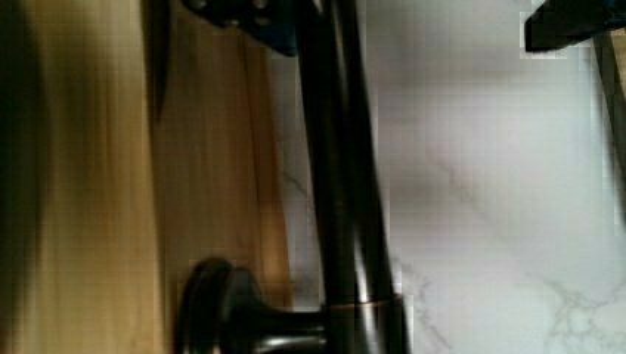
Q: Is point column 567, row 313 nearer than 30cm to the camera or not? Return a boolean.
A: True
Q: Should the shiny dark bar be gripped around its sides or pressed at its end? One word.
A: Sides
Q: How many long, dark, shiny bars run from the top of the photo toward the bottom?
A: Just one
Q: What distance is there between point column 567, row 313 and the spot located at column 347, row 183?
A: Approximately 13.5cm.
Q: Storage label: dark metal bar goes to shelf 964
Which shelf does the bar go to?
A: The bar goes to shelf 964.
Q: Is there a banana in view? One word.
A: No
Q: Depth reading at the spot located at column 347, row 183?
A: It's roughly 13.7cm from the lens.
